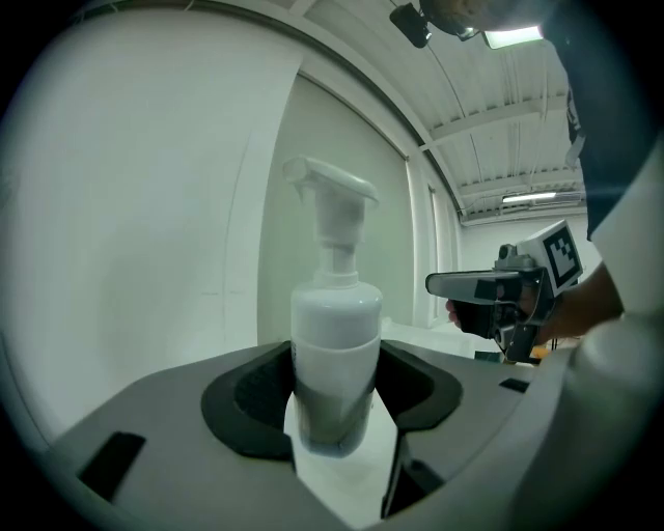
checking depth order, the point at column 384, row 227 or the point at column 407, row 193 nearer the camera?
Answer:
The point at column 384, row 227
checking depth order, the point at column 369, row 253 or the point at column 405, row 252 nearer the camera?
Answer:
The point at column 369, row 253
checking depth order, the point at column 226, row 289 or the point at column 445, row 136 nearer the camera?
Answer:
The point at column 226, row 289
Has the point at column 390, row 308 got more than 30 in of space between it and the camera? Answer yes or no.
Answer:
Yes
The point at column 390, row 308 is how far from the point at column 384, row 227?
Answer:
25.5 in
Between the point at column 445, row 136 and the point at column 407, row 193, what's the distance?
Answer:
34.6 in
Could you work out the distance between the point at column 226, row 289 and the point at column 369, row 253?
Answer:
33.7 in
